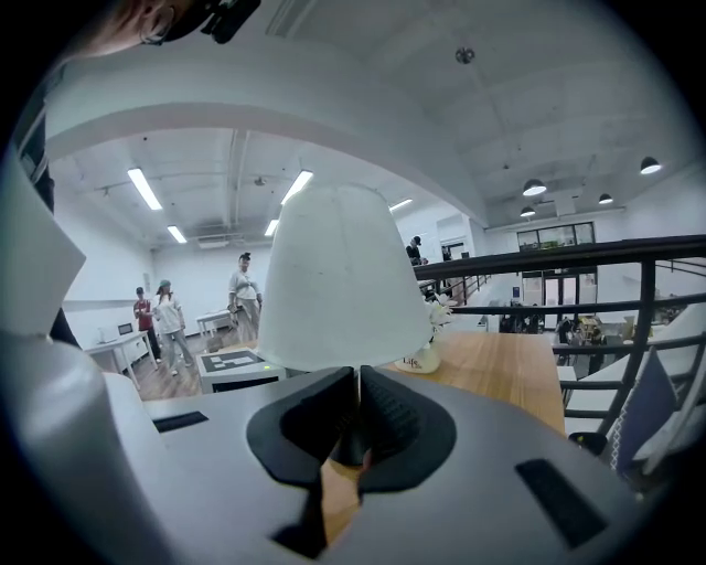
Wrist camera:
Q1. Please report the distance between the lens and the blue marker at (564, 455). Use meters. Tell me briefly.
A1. I'd need a view that shows the blue marker, and this one doesn't.

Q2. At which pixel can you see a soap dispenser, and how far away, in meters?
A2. I can't find the soap dispenser in this picture.

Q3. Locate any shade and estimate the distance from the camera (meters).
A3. (342, 276), 0.13 m

